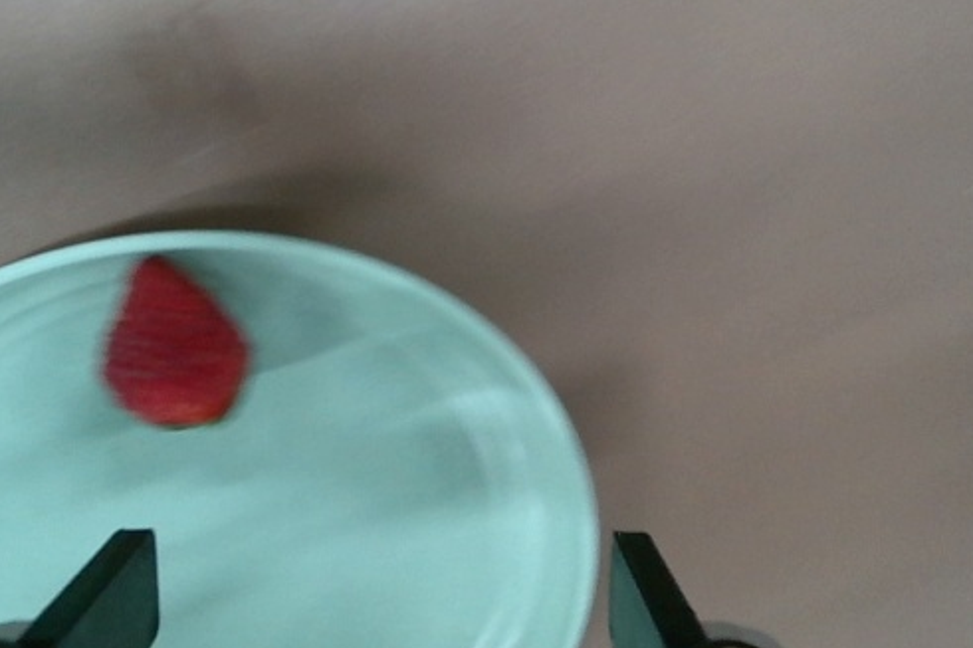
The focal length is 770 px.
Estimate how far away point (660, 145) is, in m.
0.202
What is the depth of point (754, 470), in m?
0.241
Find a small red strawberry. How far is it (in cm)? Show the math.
Location: (175, 367)
Opposite edges: (152, 423), (202, 287)
Size in pixels = √((202 - 152)² + (423 - 287)²) = 145 px
Physical size ≈ 3.0 cm
Distance = focal length · physical size / size in pixels = 770 · 3.0 / 145 = 15.9 cm
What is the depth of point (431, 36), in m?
0.181
